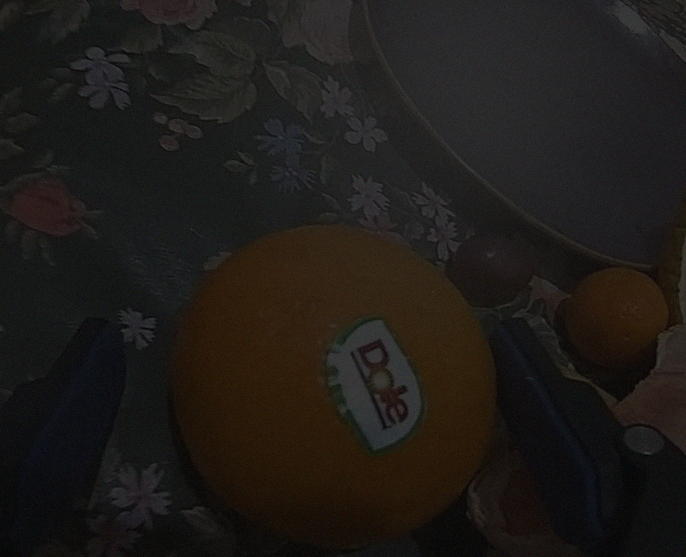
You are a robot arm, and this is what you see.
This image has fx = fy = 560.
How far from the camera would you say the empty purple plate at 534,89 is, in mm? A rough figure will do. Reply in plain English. Close to 222 mm.
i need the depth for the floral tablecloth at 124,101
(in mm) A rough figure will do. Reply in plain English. Close to 152 mm.
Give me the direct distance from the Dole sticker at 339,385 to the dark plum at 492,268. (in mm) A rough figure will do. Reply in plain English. I get 88 mm.
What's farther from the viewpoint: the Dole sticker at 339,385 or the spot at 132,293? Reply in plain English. That would be the spot at 132,293.
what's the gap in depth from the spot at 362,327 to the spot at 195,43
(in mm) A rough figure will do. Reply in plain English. 86 mm farther.
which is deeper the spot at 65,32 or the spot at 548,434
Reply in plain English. That's the spot at 65,32.
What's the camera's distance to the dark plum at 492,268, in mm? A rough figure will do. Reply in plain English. Maybe 159 mm.
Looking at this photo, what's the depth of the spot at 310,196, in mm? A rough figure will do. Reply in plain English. 160 mm or so.
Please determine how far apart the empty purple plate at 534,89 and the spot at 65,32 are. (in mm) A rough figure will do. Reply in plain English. approx 190 mm
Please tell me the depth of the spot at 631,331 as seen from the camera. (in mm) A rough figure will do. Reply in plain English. Roughly 151 mm.
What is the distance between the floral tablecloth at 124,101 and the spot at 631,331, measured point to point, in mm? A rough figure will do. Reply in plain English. Best guess: 167 mm.
